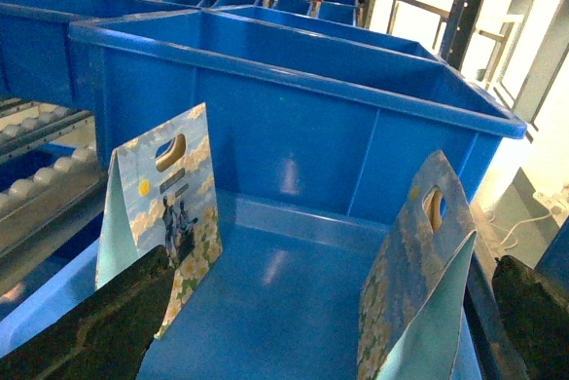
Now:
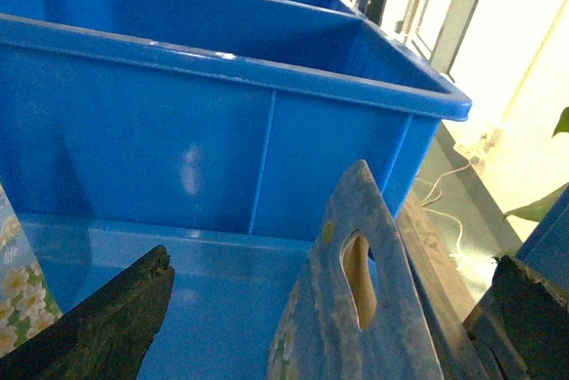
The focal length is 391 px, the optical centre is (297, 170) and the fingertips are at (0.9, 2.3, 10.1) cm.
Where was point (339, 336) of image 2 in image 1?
[420, 244]
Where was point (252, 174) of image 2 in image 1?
[355, 171]
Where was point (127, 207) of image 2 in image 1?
[261, 186]
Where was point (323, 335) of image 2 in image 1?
[408, 251]
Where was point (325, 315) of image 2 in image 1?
[410, 238]
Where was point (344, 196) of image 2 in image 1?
[426, 170]
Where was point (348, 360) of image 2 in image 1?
[425, 251]
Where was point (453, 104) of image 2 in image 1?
[511, 126]
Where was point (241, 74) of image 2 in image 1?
[354, 95]
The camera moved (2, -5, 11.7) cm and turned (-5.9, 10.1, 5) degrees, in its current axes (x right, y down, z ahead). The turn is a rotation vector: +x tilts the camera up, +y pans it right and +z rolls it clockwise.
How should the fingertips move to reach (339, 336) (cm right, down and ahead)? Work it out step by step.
In image 1: (420, 244)
Lens distortion: small
Without the rotation = (420, 244) rotated by (5.9, -10.1, -5) degrees = (350, 193)
Shift in y = 193 − 336 = -143 px
Pixels from centre = 193 − 170 = 23 px
Depth = (focal length × move down − pixels from centre × move ahead) ÷ shift = (391 × (-5) − 23 × 11.7) ÷ (-143) = (-1955 − 269.1) ÷ (-143) = -2224.1 ÷ (-143) = 15.6 cm
Right of the camera = (x − centre x) × depth ÷ focal length = (339 − 297) × 15.6 ÷ 391 = 1.7 cm
Down from the camera = (y − centre y) × depth ÷ focal length = (336 − 170) × 15.6 ÷ 391 = 6.6 cm
From the fingertips = (right, down, depth) − fingertips = (1.7, 6.6, 15.6) − (0.9, 2.3, 10.1) = (0.8, 4.3, 5.5) cm
Between the fingers? no
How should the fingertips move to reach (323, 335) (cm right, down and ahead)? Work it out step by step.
In image 1: (408, 251)
Lens distortion: small
Without the rotation = (408, 251) rotated by (5.9, -10.1, -5) degrees = (340, 201)
Shift in y = 201 − 335 = -134 px
Pixels from centre = 201 − 170 = 31 px
Depth = (focal length × move down − pixels from centre × move ahead) ÷ shift = (391 × (-5) − 31 × 11.7) ÷ (-134) = (-1955 − 362.7) ÷ (-134) = -2317.7 ÷ (-134) = 17.3 cm
Right of the camera = (x − centre x) × depth ÷ focal length = (323 − 297) × 17.3 ÷ 391 = 1.2 cm
Down from the camera = (y − centre y) × depth ÷ focal length = (335 − 170) × 17.3 ÷ 391 = 7.3 cm
From the fingertips = (right, down, depth) − fingertips = (1.2, 7.3, 17.3) − (0.9, 2.3, 10.1) = (0.3, 5.0, 7.2) cm
Between the fingers? no
